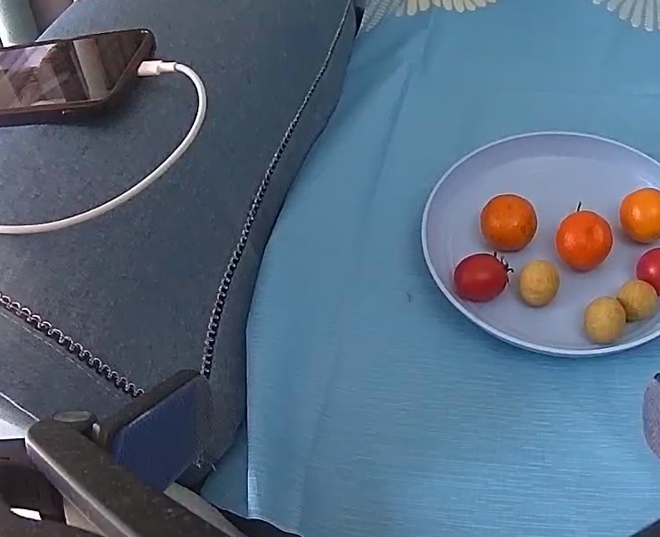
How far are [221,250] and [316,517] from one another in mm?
176

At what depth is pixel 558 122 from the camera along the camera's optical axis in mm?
516

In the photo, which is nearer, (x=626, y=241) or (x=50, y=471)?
(x=50, y=471)

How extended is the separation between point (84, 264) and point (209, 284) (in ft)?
0.334

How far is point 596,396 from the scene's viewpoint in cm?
36.4

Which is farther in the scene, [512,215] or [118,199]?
[512,215]

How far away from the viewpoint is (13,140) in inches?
13.82

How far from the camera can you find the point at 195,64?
41.3 cm

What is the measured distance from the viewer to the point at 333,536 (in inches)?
13.39

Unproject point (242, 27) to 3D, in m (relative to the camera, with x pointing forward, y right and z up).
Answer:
(0.461, -0.068, 0.174)

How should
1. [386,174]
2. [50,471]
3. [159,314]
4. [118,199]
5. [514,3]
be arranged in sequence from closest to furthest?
[50,471], [118,199], [159,314], [386,174], [514,3]

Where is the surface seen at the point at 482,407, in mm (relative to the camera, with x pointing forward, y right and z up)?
(375, 87, -82)

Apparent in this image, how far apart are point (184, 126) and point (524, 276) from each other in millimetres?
226

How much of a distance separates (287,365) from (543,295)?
0.164 metres

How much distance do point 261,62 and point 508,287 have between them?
0.781 ft

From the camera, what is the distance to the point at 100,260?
1.068 ft

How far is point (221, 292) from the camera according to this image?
41.7 centimetres

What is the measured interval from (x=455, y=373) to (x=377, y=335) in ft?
0.184

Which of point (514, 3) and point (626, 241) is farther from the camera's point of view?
point (514, 3)

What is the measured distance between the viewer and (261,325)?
409 millimetres

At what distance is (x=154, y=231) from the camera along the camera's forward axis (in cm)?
35.7

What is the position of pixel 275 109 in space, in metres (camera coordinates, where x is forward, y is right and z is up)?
(0.492, -0.043, 0.119)

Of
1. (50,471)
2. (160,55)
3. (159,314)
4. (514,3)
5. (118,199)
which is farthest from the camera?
(514,3)
